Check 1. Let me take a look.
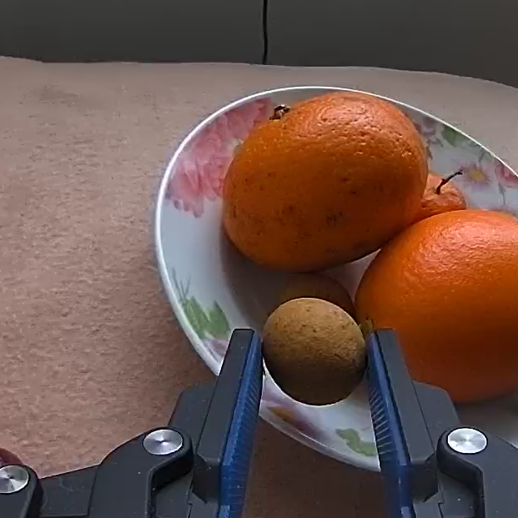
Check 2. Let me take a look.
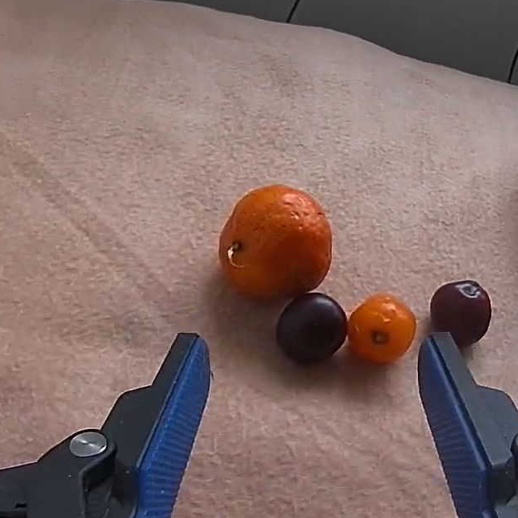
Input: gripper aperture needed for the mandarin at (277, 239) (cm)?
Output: 3.9
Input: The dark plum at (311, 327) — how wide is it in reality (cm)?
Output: 2.4
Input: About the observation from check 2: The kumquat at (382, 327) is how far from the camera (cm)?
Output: 16.2
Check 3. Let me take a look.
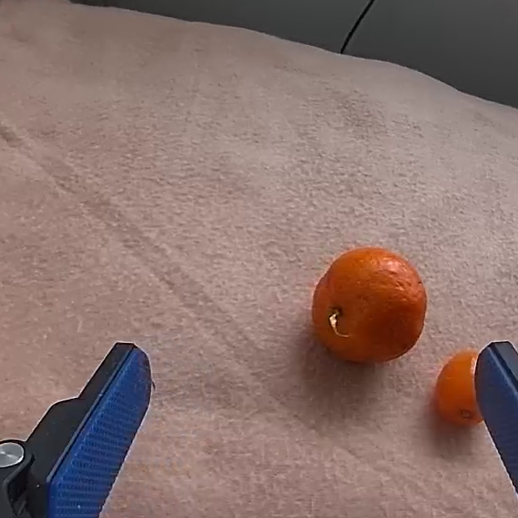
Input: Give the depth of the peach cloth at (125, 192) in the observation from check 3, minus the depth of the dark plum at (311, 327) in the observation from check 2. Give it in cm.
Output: 4.3
